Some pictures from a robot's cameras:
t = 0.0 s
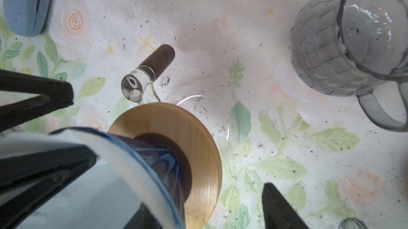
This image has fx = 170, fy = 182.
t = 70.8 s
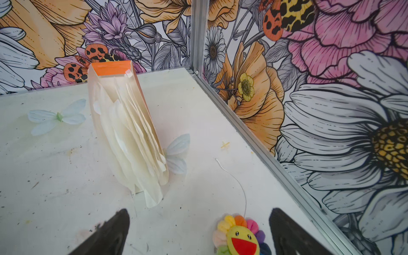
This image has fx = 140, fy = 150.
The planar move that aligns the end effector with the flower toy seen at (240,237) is 5.2 cm to the right and 10.1 cm down.
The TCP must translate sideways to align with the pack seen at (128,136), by 8.4 cm to the left.
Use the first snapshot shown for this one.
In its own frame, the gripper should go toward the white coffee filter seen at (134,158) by 3.2 cm to the left and 3.5 cm up.
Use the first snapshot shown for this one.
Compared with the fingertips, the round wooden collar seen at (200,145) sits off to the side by 0.9 cm to the left.
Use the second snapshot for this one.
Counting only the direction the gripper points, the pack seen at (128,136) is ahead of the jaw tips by 9.2 cm.
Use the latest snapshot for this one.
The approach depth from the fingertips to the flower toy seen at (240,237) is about 4.4 cm.
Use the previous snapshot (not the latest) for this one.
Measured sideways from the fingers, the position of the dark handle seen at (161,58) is 5.5 cm to the left.
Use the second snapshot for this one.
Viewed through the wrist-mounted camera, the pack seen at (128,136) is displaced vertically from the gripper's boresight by 0.8 cm up.
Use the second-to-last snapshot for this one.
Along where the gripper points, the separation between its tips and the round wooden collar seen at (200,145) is 3.0 cm.
